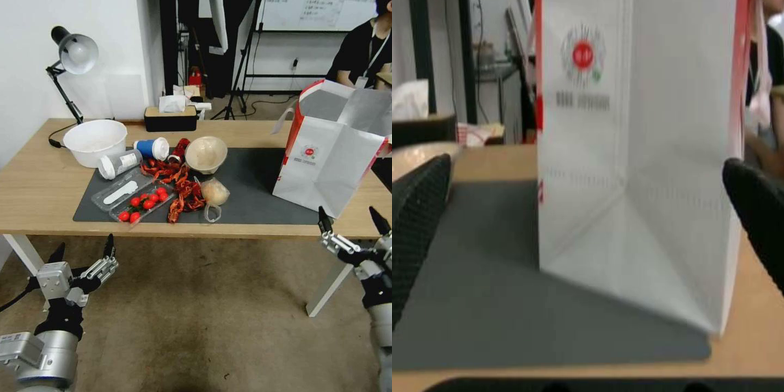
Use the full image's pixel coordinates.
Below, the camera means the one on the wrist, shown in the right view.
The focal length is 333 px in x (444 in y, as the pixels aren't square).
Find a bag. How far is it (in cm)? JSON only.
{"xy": [638, 109], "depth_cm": 29.8}
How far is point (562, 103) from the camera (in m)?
0.334
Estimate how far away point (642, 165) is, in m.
0.304
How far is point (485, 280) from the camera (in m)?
0.380
